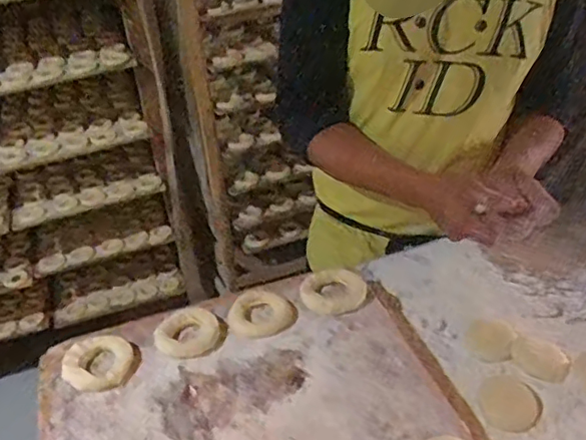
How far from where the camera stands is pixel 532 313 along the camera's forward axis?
2.609ft

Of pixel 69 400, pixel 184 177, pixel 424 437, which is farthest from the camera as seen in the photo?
pixel 184 177

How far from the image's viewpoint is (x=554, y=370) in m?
0.692

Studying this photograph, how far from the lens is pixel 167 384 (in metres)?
0.667

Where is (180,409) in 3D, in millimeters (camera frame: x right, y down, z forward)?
(-124, 209, 641)

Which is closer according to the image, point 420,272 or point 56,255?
point 420,272

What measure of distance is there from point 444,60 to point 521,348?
0.417 metres

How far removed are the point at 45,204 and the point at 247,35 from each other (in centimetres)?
71.5

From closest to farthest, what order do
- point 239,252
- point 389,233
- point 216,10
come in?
1. point 389,233
2. point 216,10
3. point 239,252

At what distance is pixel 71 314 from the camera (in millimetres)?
1811

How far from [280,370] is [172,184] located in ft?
3.830

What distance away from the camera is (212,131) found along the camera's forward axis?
1.635 metres

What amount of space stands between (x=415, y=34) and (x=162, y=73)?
862 mm

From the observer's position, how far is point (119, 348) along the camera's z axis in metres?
0.706

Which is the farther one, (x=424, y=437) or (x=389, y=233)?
(x=389, y=233)

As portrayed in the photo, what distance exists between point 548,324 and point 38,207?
51.00 inches

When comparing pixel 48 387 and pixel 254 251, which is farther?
pixel 254 251

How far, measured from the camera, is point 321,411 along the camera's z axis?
2.048 ft

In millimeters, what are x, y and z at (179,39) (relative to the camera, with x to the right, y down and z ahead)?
(-282, -449, 1436)

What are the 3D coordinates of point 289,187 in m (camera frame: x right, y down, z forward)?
(-0.010, -0.102, 1.837)

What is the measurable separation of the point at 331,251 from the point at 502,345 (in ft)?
1.236

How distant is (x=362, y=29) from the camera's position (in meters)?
0.779

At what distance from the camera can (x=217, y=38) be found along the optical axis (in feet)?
4.955
